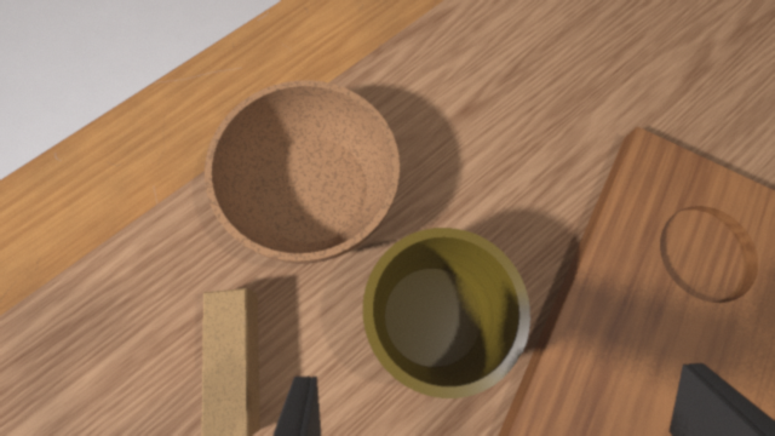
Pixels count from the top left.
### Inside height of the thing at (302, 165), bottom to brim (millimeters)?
31 millimeters

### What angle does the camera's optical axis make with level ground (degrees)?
74 degrees

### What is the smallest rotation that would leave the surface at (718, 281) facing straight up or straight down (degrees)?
0 degrees

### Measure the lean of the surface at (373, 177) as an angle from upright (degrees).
39 degrees

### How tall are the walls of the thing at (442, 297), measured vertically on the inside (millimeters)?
42 millimeters

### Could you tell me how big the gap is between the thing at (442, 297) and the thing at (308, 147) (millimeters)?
12 millimeters

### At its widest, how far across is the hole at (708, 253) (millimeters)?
49 millimeters

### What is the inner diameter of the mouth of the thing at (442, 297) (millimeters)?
58 millimeters

